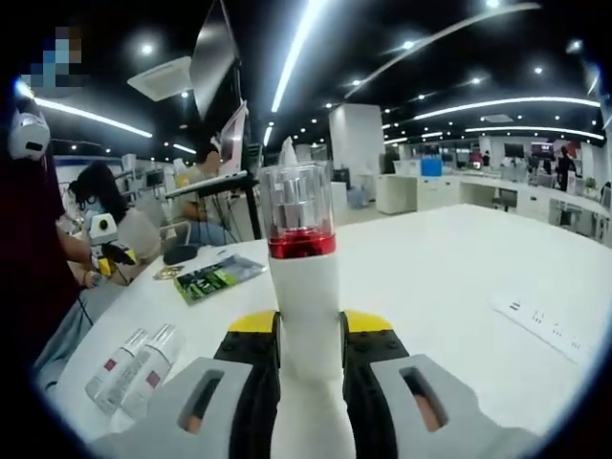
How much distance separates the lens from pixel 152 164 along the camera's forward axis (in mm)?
4059

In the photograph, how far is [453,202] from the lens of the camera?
1.944 meters

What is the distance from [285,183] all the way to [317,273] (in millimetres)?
47

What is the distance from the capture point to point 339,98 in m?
4.092

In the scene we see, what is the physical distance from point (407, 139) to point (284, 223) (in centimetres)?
597.4

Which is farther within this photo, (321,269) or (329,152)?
(329,152)

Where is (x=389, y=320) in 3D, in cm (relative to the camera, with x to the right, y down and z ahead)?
(8.7, 10.5, 19.2)

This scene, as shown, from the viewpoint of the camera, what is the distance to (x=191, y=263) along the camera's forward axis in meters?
0.402

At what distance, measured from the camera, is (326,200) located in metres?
0.103

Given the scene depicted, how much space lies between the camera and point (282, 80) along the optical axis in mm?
2793

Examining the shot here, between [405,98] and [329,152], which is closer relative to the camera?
[405,98]

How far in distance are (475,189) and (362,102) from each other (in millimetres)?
3601

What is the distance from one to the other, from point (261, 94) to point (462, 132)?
17.091 feet

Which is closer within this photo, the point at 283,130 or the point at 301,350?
the point at 301,350

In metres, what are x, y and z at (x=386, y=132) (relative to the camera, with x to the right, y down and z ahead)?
(2.132, -2.576, 4.947)

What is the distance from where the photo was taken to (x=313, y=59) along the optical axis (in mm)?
2469

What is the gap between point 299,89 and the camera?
3501 mm

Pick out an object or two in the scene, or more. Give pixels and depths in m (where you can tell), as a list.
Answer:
- white power strip [539, 330]
- white pump bottle [301, 288]: 0.100 m
